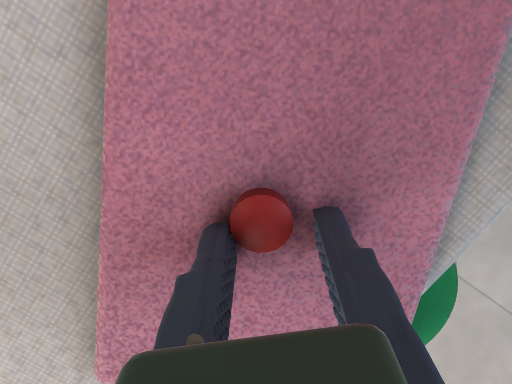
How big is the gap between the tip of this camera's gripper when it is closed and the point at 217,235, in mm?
26

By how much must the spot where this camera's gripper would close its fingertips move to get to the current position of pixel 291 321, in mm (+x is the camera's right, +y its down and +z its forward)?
(8, 40, 14)

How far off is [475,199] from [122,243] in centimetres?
14.8

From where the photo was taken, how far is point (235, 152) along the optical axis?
0.514 feet

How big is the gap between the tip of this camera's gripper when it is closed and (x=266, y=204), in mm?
19

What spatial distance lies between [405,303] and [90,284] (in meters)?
0.14

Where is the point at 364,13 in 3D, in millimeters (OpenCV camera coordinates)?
(36, -60, 140)

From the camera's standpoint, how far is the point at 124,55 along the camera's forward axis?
145 mm

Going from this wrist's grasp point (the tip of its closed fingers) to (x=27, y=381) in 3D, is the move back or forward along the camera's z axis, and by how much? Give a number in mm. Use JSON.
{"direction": "forward", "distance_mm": 43}

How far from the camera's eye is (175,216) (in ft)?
0.54

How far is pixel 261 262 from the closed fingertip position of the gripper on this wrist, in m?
0.01

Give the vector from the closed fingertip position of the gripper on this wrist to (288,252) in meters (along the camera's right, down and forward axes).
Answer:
(0.006, 0.008, 0.003)

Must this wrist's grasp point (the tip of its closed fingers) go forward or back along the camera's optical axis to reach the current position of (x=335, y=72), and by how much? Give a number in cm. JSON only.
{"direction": "back", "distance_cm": 2.1}

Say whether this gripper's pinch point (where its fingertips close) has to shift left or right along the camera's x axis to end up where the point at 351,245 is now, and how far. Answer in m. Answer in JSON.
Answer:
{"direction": "right", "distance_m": 0.022}

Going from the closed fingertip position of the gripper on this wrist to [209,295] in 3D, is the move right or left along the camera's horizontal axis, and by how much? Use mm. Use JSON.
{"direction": "left", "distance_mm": 20}

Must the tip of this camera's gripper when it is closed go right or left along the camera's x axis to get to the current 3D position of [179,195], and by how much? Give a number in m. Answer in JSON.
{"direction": "left", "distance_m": 0.037}

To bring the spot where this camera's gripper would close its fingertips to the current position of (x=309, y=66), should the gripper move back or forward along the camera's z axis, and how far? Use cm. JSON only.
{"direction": "back", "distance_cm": 2.2}

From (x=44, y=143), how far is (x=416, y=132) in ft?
0.48

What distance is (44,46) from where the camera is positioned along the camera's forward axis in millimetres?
157

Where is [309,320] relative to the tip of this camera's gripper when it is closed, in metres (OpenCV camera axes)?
(0.016, 0.039, 0.014)
